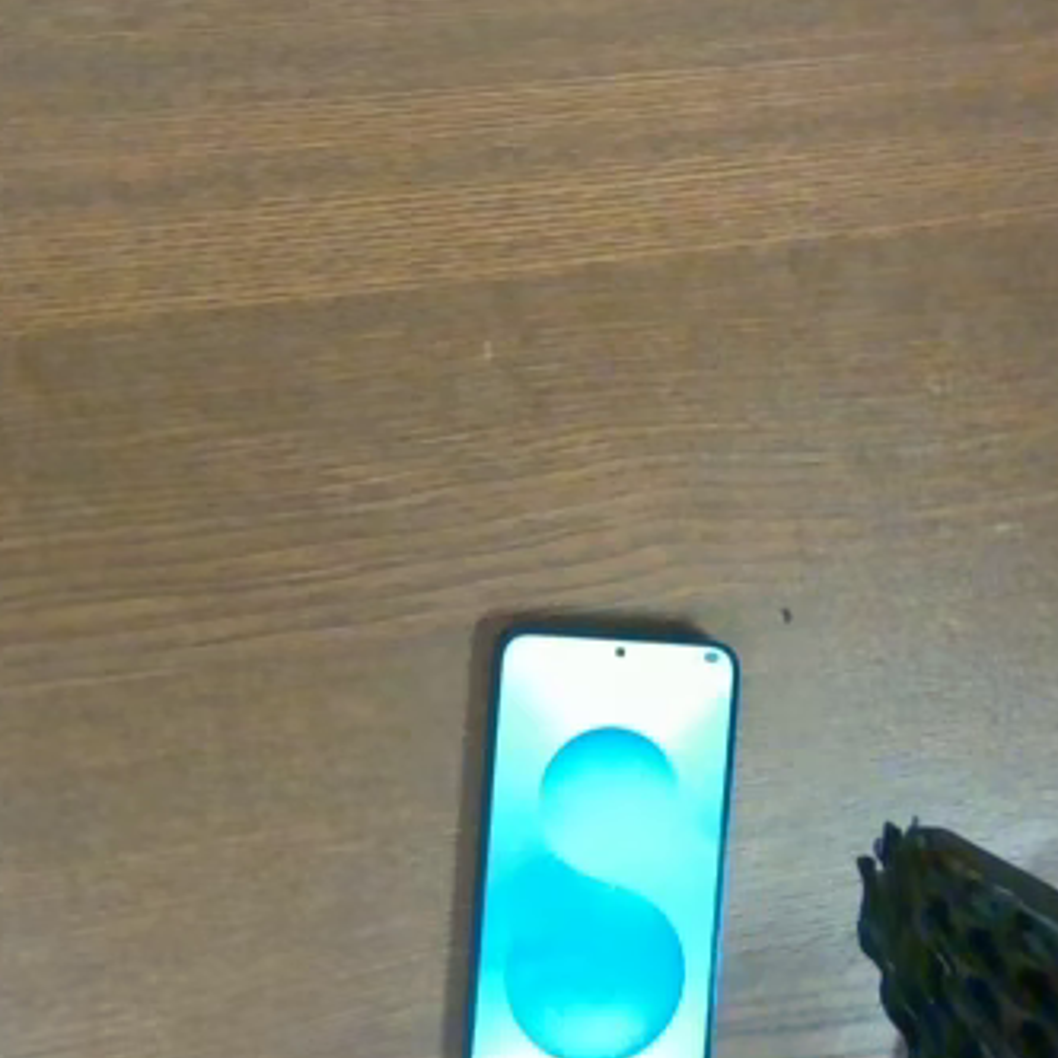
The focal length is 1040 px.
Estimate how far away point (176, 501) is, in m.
0.314
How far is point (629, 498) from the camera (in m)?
0.330
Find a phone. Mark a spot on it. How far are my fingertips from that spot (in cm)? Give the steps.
Where the fingertips would meet: at (402, 873), depth ~ 9.5 cm
Phone: at (613, 712), depth ~ 31.8 cm
Forward = object depth - fingertip depth = 31.8 - 9.5 = 22.3 cm
Right of the fingertips ~ 6.3 cm
Down from the fingertips ~ 2.9 cm
Straight-line distance = sqrt(forward**2 + right**2 + down**2) = sqrt(22.3**2 + 6.3**2 + 2.9**2) = 23.4 cm
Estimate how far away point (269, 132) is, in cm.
32.0
